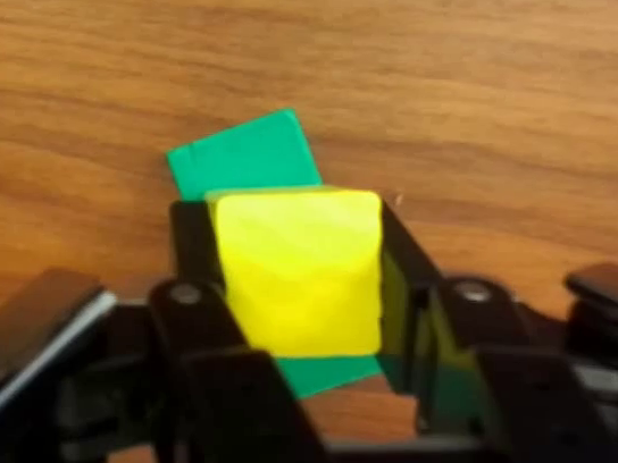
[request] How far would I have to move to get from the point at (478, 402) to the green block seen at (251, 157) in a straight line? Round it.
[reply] 3 inches.
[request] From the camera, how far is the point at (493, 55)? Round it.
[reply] 8 inches.
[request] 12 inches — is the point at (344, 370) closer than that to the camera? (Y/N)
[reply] Y.
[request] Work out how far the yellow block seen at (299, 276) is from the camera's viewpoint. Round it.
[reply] 6 inches.
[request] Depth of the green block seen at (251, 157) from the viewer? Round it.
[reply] 7 inches.
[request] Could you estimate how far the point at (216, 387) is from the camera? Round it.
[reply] 4 inches.
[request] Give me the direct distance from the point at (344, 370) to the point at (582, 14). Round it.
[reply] 4 inches.
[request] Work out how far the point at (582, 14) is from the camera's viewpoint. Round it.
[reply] 8 inches.
